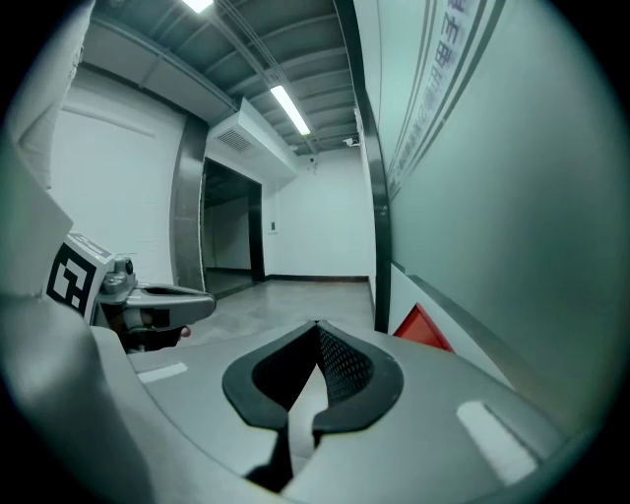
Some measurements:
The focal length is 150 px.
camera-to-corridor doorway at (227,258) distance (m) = 4.36
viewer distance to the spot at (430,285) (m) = 0.39
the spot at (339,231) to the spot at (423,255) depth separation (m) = 2.87
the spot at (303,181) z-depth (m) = 3.51
